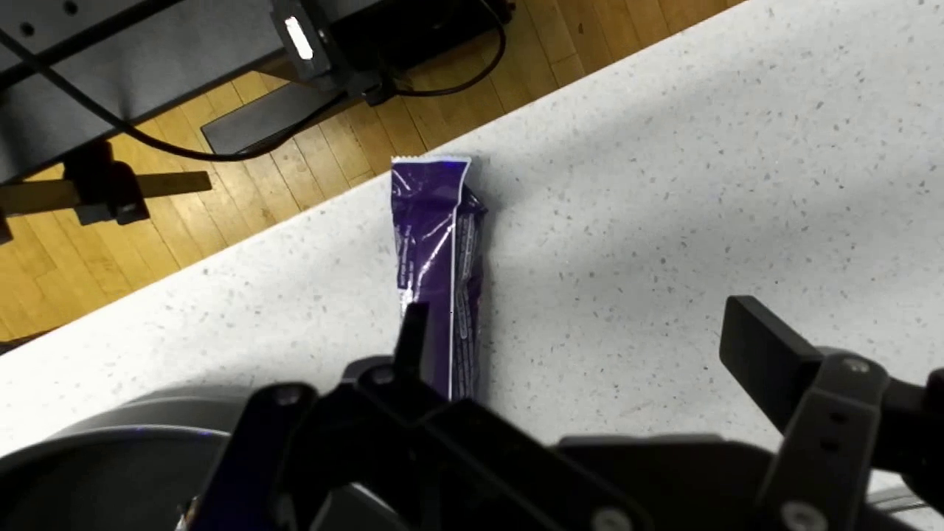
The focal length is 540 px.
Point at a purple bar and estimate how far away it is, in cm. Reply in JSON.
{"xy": [432, 235], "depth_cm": 22.7}
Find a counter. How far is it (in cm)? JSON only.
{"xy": [664, 222], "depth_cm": 25.4}
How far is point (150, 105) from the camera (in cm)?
28.9
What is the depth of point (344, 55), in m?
0.290
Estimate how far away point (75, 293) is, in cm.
115.9
